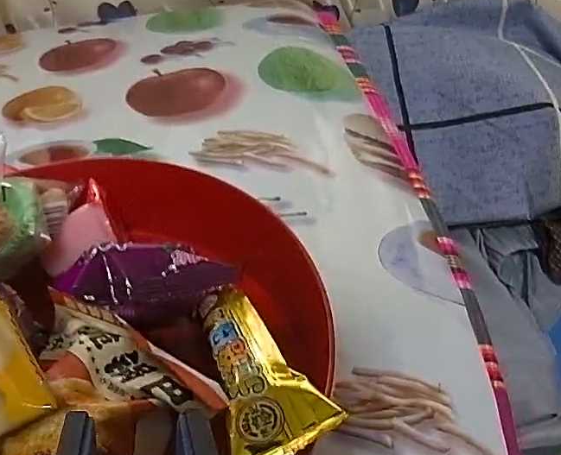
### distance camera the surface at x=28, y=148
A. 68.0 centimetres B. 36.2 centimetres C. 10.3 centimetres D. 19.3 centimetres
B

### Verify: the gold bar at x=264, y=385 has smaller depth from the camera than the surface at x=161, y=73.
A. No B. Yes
B

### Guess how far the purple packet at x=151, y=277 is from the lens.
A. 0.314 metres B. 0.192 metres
B

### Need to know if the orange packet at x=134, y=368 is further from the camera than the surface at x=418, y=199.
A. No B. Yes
A

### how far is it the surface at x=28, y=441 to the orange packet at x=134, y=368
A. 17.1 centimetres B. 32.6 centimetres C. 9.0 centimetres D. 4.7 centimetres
D

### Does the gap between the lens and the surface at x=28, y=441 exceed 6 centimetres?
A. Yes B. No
A

